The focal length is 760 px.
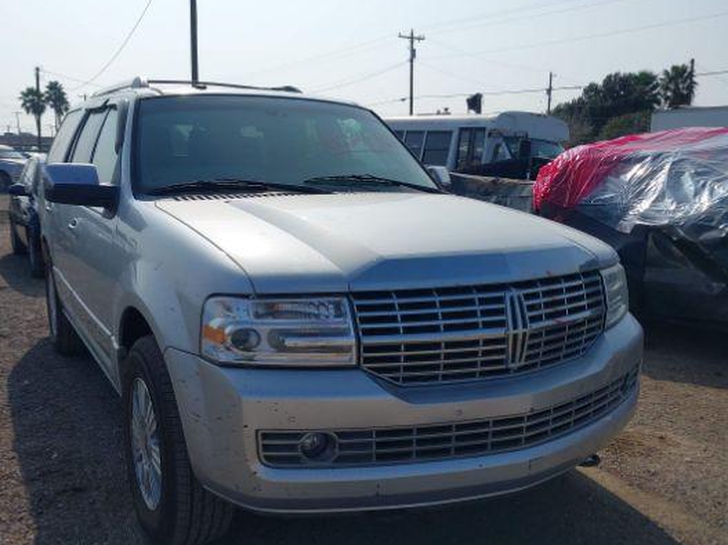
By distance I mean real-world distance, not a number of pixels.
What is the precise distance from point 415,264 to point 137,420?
1456mm

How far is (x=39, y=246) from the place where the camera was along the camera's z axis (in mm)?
9550

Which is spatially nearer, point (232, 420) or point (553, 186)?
point (232, 420)

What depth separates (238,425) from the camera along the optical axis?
2.36 m

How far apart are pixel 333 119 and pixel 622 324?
2.09m

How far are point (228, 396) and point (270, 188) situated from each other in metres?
1.55

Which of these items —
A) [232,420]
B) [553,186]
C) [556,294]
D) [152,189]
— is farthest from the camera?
[553,186]

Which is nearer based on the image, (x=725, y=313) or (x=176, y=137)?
(x=176, y=137)

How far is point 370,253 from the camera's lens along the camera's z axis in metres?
2.59

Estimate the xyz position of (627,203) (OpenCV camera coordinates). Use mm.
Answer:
(2261, -591, 6527)

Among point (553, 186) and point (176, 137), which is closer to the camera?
point (176, 137)

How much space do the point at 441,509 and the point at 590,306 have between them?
102 cm

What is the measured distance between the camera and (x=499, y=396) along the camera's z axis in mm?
2524

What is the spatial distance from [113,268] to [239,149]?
0.92 metres

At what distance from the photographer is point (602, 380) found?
2.91 m

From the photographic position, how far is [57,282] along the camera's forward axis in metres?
5.36

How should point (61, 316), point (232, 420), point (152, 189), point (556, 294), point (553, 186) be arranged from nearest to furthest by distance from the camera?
point (232, 420) < point (556, 294) < point (152, 189) < point (61, 316) < point (553, 186)

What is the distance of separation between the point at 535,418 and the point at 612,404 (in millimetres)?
582

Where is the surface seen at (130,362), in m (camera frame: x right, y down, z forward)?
(-0.94, 0.36, 3.03)

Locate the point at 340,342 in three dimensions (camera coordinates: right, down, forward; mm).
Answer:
(-76, 226, 2416)

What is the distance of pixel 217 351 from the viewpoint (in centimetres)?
242

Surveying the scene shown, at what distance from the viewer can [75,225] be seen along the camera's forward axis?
173 inches

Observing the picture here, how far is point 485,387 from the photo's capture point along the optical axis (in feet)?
8.39
